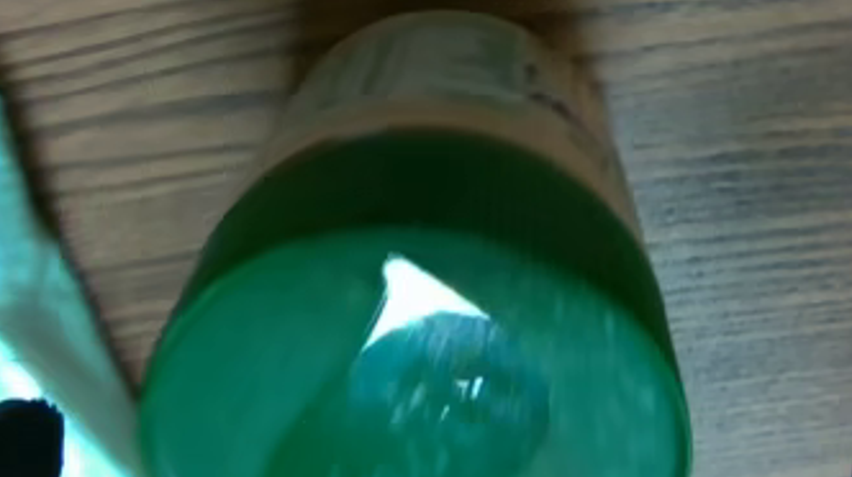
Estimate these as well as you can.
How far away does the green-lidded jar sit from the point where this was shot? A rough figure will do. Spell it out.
Four inches.
